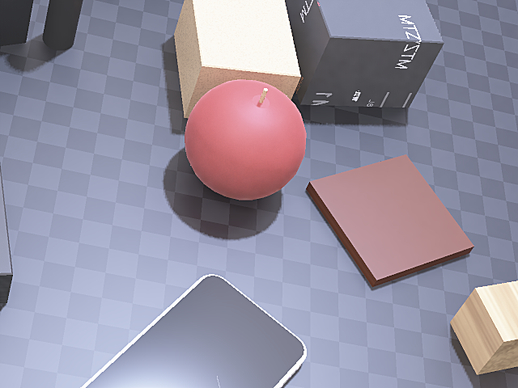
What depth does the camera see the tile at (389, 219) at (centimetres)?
72.1

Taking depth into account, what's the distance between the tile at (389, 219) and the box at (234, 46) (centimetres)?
14.5

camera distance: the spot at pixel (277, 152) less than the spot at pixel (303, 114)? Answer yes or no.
Yes

